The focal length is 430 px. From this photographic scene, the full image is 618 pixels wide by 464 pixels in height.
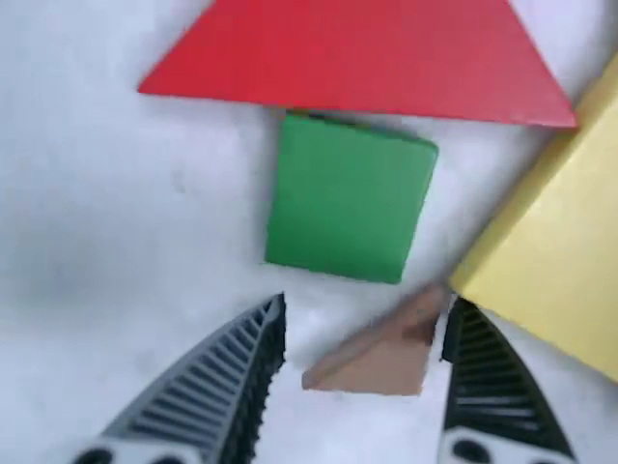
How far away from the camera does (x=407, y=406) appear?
0.444 ft

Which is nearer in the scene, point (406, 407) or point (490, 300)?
point (490, 300)

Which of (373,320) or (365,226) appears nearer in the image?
(365,226)

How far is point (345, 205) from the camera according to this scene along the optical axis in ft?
0.332

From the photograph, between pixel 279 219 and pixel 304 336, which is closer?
pixel 279 219

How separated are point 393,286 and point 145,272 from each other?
0.068m

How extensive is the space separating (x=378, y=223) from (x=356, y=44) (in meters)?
0.039

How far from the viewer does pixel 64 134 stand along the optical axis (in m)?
0.103

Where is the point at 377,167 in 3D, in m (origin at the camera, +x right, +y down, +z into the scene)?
(0.015, -0.015, 0.097)

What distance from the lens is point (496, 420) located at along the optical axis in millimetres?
81

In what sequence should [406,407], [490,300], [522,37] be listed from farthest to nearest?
[406,407]
[490,300]
[522,37]

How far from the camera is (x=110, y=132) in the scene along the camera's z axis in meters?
0.103

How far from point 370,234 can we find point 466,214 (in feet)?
0.088

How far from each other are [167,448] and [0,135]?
0.270 ft

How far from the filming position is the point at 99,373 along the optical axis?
0.132 m

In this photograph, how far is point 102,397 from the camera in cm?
13.5

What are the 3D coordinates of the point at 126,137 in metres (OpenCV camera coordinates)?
(-0.043, -0.022, 0.103)

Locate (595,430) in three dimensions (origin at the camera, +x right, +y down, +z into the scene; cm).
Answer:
(9.1, 6.3, 13.8)

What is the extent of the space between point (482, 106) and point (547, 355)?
8.1 cm

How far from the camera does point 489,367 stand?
3.66 inches

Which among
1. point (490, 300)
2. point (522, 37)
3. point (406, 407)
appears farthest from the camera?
point (406, 407)

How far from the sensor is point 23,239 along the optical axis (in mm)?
114

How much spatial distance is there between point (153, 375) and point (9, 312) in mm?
44
